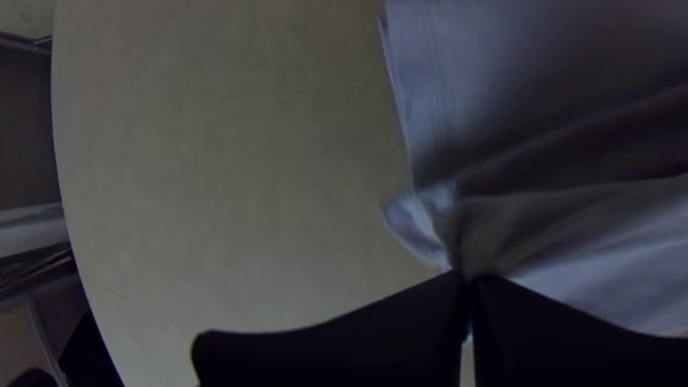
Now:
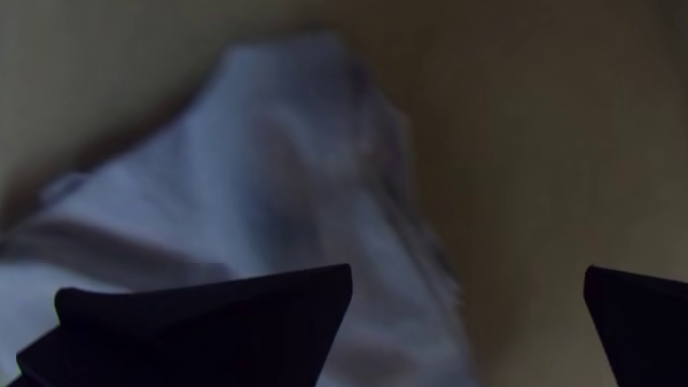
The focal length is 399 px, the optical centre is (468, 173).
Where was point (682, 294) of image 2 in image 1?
on the gripper
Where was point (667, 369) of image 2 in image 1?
on the gripper
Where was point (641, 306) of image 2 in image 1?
on the gripper
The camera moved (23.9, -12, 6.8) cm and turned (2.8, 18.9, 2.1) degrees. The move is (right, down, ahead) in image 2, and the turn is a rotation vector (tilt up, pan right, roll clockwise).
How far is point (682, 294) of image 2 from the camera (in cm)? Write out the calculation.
Same point in image 1: it moves with the camera, so can't triangulate
Depth by eye ≈ 6.5 cm
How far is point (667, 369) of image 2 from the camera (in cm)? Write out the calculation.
Same point in image 1: it moves with the camera, so can't triangulate
Depth by eye ≈ 6.5 cm
